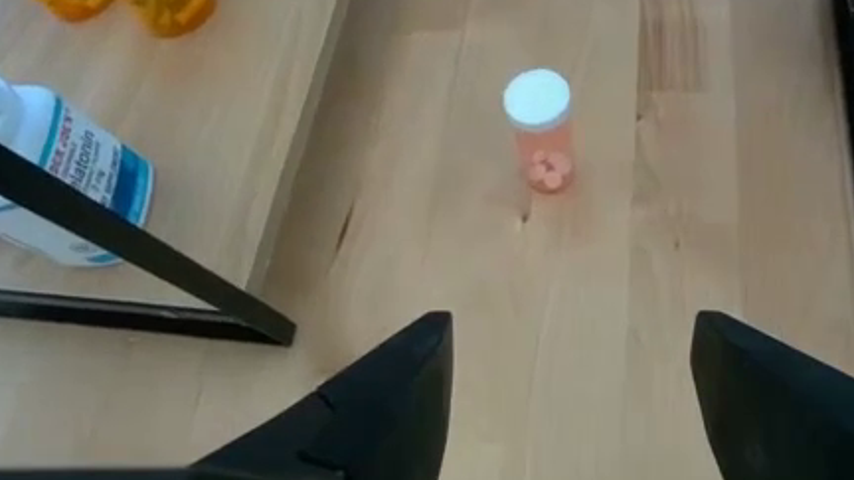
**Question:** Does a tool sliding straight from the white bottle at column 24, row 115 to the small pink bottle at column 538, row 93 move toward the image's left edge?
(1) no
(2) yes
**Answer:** (1)

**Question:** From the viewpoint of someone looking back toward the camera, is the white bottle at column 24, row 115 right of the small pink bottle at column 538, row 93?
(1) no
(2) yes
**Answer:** (2)

